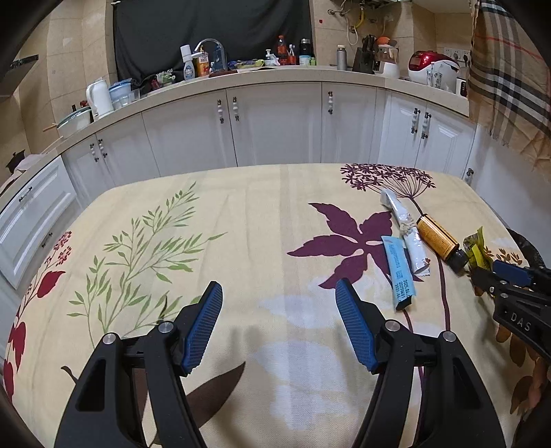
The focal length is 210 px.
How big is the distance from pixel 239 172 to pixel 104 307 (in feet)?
0.86

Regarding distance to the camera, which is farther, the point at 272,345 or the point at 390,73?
the point at 390,73

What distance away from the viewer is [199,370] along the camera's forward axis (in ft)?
0.37

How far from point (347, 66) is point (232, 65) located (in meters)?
0.79

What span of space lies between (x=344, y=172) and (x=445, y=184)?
0.611 ft

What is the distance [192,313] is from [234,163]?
3.335 ft

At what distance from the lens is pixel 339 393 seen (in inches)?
3.88

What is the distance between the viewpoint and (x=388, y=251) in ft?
0.56

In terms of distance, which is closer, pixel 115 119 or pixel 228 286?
pixel 228 286

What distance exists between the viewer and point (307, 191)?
26.2 cm

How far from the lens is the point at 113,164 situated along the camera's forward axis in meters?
0.86

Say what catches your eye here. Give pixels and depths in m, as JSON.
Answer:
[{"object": "blue packet", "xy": [399, 272], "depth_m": 0.146}]

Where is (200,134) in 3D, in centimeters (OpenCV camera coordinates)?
(-36.7, -45.5, 87.8)

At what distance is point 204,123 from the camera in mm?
843

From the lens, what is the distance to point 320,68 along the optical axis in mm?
1103

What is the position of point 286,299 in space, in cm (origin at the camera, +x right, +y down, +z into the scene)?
(0.6, 5.2, 15.4)

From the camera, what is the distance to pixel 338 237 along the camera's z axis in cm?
20.0

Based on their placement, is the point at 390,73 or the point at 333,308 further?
the point at 390,73
